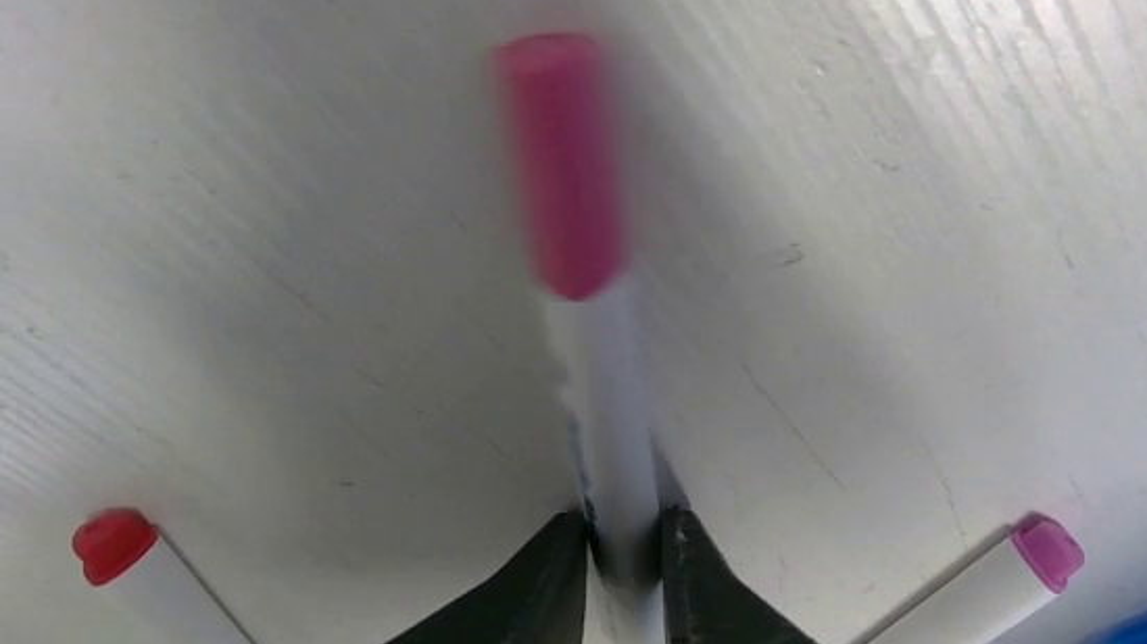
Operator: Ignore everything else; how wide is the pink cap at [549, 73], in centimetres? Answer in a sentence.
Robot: A gripper closing on the pink cap at [549, 73] needs an opening of about 1.2 centimetres.
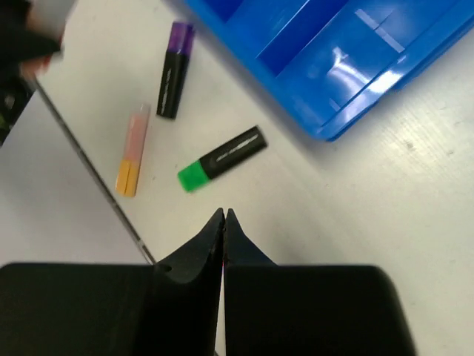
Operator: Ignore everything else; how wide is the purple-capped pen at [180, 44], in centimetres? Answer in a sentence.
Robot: A gripper closing on the purple-capped pen at [180, 44] needs an opening of about 2.5 centimetres.
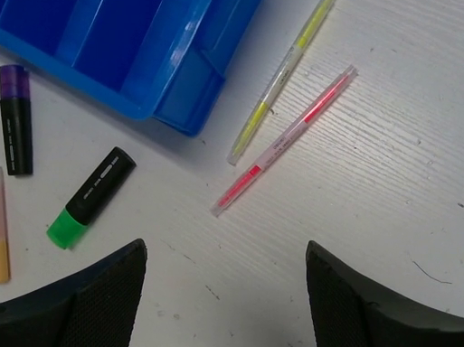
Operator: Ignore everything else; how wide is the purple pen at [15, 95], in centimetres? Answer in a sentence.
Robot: A gripper closing on the purple pen at [15, 95] needs an opening of about 2.6 centimetres.
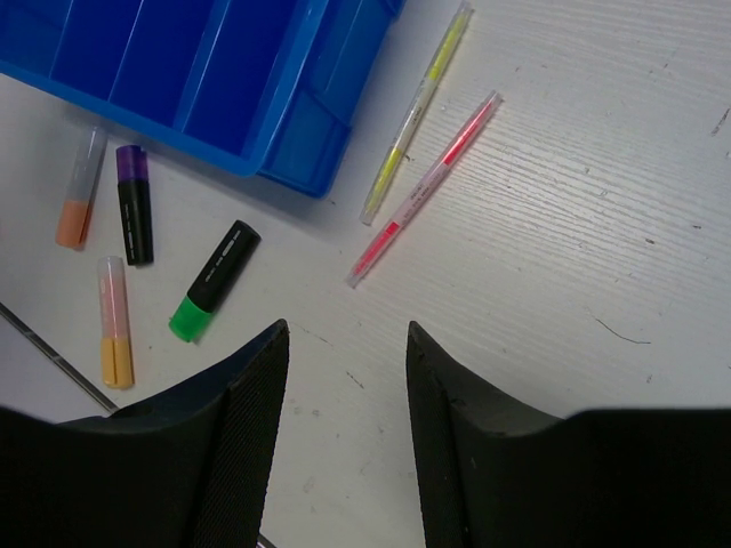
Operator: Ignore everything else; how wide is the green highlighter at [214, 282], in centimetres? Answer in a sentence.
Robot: A gripper closing on the green highlighter at [214, 282] needs an opening of about 2.5 centimetres.
